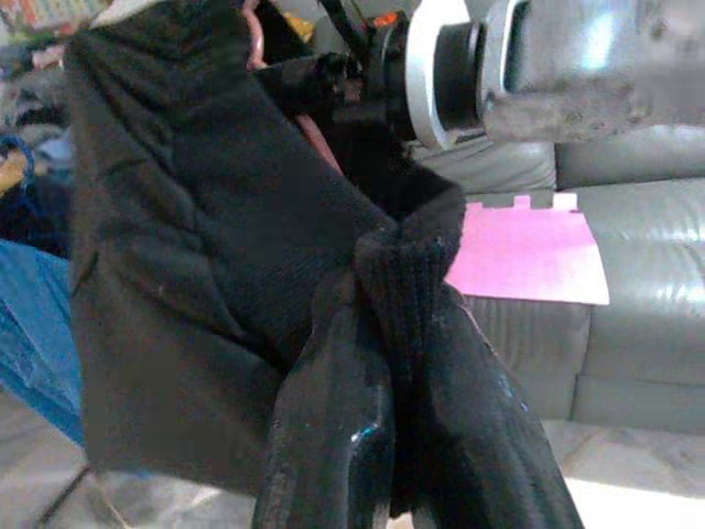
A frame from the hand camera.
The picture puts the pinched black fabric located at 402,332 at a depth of 2.5 inches.
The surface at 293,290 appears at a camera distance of 4.3 inches.
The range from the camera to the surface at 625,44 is 6.4 inches.
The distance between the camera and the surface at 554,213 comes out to 38.2 inches.
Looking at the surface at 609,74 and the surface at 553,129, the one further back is the surface at 553,129.
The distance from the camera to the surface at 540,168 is 45.1 inches.
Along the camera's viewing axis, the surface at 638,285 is 29.1 inches out.
